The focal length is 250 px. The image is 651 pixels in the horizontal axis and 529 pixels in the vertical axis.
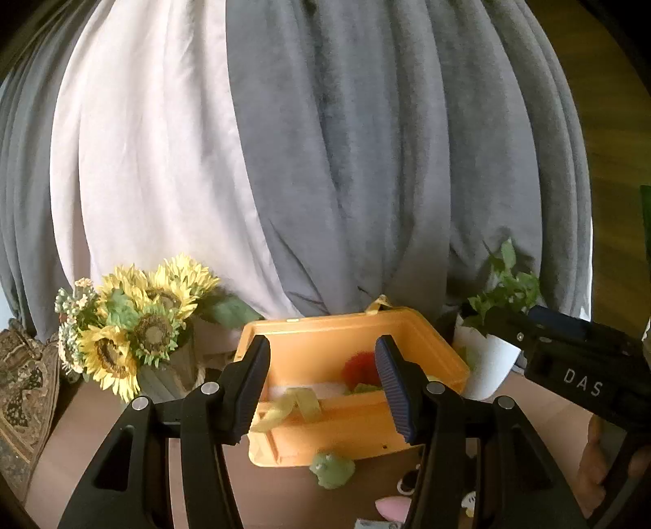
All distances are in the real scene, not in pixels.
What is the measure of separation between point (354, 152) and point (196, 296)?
0.303m

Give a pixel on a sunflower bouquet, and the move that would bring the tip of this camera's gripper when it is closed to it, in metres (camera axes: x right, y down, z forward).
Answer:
[129, 325], offset (-0.211, 0.019, 0.081)

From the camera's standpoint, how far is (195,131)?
297 millimetres

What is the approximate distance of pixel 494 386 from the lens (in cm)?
33.9

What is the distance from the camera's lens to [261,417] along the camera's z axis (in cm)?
22.4

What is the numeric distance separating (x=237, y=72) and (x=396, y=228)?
0.406 m

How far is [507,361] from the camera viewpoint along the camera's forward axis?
30.7cm

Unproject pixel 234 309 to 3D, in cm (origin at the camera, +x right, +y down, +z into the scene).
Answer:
(-14.4, 5.4, 39.2)

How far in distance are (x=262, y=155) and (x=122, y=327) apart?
12.62 inches

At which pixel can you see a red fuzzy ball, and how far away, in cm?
[357,366], 38.6 cm

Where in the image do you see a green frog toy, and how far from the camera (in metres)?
(331, 470), 0.235 metres

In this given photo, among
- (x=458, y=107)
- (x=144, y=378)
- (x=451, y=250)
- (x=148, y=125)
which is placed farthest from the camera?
(x=451, y=250)

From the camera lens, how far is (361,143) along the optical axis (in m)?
0.335

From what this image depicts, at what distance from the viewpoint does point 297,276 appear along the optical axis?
0.484 m

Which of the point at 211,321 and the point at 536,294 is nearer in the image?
the point at 536,294

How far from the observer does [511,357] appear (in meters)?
0.303

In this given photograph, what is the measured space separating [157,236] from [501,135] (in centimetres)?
61.8

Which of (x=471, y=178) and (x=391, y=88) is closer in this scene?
(x=391, y=88)

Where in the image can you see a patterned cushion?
[21, 391]

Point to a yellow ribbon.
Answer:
[307, 404]

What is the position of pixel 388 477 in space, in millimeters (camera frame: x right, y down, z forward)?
(90, 272, 247)

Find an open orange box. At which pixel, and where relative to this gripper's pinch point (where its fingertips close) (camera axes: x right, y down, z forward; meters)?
[357,430], offset (0.044, 0.155, 0.133)

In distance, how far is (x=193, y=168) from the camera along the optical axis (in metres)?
0.314
